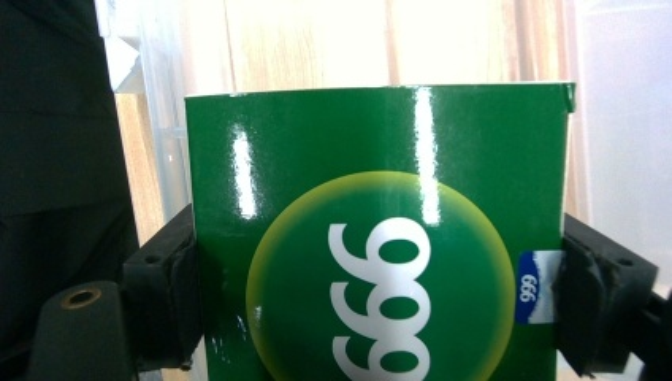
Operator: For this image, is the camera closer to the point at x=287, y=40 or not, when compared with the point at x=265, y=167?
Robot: no
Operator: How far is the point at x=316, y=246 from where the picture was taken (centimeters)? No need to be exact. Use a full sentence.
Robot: Along the camera's viewing axis, the point at x=316, y=246 is 7 centimetres out.
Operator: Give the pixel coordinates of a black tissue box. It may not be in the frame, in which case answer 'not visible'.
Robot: not visible
